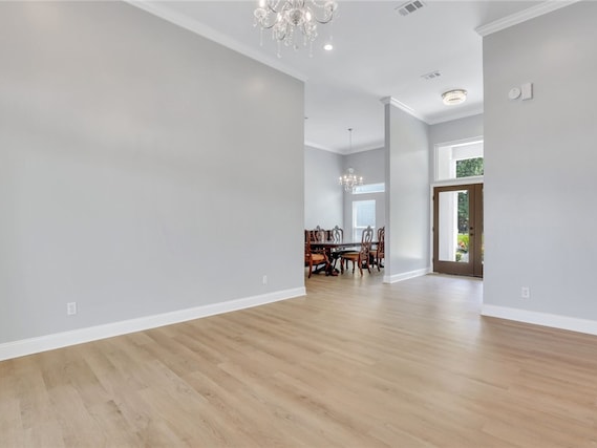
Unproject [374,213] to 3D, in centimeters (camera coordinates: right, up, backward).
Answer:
(237, 33, -976)

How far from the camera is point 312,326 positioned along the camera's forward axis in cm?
348

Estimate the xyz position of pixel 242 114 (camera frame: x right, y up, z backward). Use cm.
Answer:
(-76, 149, -434)

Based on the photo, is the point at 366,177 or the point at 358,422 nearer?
the point at 358,422

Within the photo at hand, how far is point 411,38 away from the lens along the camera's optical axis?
412 cm

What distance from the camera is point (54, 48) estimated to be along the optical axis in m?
2.94

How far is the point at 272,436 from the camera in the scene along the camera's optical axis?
166cm

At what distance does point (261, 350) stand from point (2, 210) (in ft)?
8.12

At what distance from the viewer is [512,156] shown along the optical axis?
375 cm

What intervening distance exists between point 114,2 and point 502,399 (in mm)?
4815

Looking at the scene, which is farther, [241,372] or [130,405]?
[241,372]

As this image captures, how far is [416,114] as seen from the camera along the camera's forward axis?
693 centimetres

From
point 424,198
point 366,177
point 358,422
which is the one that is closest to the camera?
point 358,422

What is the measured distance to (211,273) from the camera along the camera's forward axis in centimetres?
399

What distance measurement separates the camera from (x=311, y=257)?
6.91 metres

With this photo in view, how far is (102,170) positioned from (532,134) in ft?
15.5

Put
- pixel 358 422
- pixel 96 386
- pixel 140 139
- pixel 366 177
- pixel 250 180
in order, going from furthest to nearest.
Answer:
pixel 366 177, pixel 250 180, pixel 140 139, pixel 96 386, pixel 358 422

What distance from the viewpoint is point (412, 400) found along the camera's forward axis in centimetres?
197

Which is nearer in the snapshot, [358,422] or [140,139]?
[358,422]

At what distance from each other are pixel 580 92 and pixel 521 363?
2.92 metres

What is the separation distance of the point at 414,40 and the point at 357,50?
77 centimetres

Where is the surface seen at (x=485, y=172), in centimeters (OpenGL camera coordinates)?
(240, 66, -397)

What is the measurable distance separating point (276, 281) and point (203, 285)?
1191 millimetres
